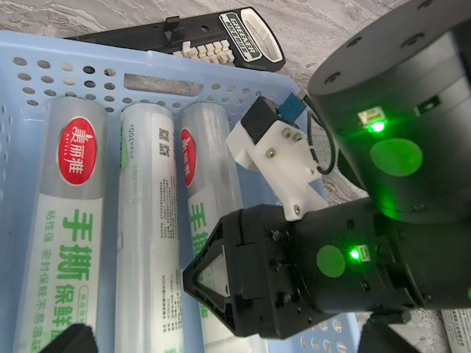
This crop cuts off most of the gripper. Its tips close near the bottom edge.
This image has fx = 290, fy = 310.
Question: Forward gap along the gripper's axis between gripper tips and the light-blue basket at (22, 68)?
A) 4 centimeters
B) 15 centimeters
C) 8 centimeters
D) 2 centimeters
Answer: B

Question: I need to point straight at the light-blue basket. How much left/right, how much up/down?
A) left: 15 centimeters, then down: 6 centimeters
B) right: 15 centimeters, then down: 6 centimeters
C) left: 15 centimeters, then up: 6 centimeters
D) right: 15 centimeters, then up: 6 centimeters
Answer: C

